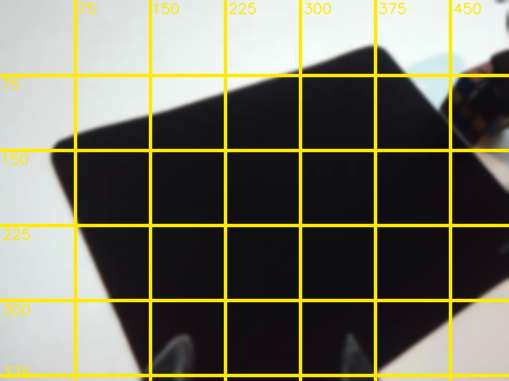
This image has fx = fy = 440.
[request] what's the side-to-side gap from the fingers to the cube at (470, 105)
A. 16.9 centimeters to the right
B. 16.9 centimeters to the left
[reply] A
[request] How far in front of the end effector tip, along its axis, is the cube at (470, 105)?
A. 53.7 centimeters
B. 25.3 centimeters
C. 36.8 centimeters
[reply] C
